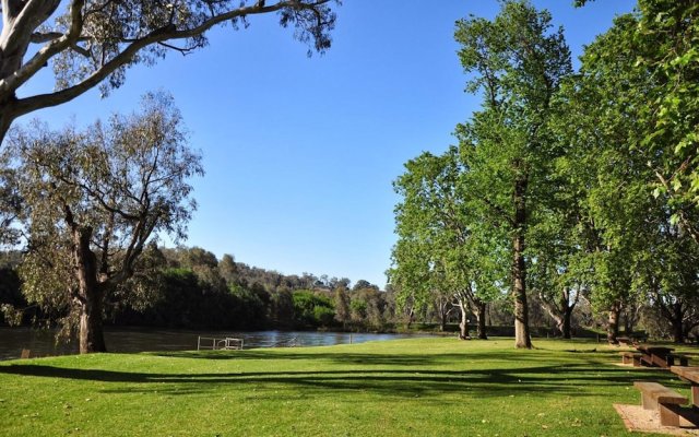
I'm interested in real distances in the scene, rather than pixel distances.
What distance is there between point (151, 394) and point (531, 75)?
20.9 meters

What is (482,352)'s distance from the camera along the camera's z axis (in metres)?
24.3

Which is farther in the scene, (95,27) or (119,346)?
(119,346)

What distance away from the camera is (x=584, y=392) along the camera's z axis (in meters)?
11.4

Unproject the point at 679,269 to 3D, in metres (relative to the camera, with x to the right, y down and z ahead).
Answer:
(15.22, 2.34, 24.77)

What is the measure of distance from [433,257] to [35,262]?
70.5 feet

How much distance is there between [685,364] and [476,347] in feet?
40.3

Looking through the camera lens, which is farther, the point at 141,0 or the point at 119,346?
the point at 119,346

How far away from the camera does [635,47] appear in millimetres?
9445

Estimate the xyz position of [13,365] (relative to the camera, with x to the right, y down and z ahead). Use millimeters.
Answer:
(-9793, 4283, 15680)

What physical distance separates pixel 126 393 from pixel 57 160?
1394cm

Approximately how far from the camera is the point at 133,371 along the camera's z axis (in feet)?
50.2

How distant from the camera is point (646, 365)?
1750 centimetres

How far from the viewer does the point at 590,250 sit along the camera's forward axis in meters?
28.0

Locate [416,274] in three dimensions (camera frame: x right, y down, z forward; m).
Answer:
(4.53, 3.79, 36.28)

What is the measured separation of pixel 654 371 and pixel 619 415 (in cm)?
854

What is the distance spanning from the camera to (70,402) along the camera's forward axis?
10062 mm

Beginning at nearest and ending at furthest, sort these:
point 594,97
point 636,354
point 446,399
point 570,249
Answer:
1. point 446,399
2. point 636,354
3. point 594,97
4. point 570,249

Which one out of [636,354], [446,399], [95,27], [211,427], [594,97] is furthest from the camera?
[594,97]

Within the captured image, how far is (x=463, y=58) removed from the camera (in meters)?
26.4

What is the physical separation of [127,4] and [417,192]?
25.0 meters

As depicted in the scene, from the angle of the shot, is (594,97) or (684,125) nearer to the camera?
(684,125)

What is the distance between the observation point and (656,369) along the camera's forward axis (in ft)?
54.2
